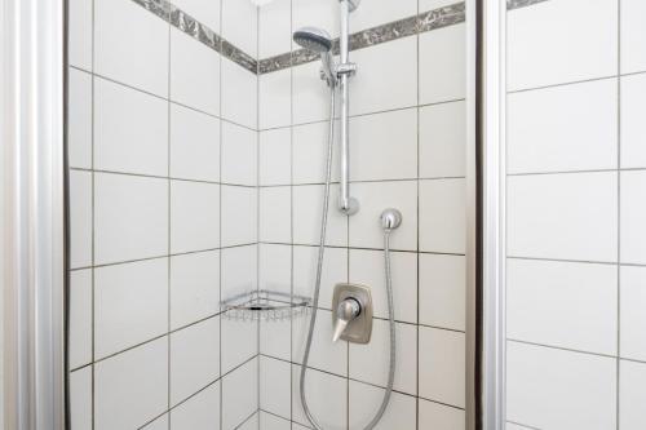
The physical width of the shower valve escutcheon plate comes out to 10.6 cm.
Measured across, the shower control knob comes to 5.0 cm.
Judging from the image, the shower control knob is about 12.7 cm long.
